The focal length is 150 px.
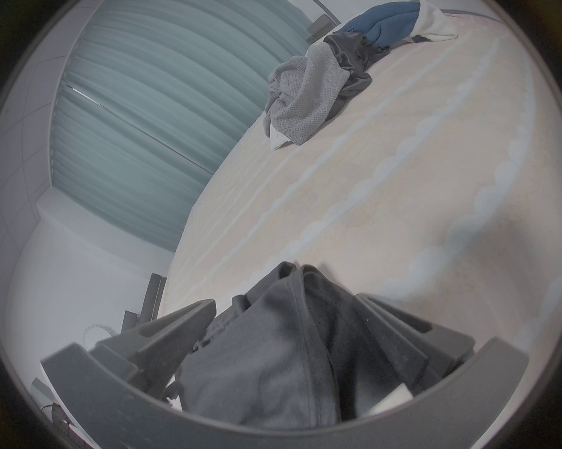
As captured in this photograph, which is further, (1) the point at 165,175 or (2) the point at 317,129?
(1) the point at 165,175

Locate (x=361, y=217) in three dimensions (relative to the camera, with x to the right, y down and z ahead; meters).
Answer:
(0.060, -0.006, 0.106)

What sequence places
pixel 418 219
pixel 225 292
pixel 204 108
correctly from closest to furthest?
pixel 418 219 → pixel 225 292 → pixel 204 108

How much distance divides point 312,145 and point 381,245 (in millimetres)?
171

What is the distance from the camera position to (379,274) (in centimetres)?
8.1

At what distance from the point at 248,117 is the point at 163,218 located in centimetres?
160.4

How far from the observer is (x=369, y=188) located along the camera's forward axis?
10.9 cm

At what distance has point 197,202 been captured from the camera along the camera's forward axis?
111.8cm

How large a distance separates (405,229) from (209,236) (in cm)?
41.0

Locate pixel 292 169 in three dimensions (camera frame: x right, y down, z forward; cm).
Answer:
(1.6, -8.0, 21.1)

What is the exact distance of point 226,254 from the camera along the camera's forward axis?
0.821 feet

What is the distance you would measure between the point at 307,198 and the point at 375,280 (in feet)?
0.343

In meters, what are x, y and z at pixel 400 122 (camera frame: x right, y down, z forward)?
(0.115, -0.098, 0.104)

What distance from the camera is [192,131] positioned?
44.08 inches

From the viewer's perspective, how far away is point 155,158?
1.187m

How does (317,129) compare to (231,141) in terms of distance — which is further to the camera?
(231,141)

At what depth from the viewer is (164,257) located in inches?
78.61

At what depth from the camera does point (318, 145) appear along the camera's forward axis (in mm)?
188

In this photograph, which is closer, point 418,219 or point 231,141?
point 418,219

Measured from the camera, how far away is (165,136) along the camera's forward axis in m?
1.076

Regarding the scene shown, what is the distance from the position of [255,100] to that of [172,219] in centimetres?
167.1

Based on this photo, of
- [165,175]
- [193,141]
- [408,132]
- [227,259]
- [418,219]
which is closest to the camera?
[418,219]

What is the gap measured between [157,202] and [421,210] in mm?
2136
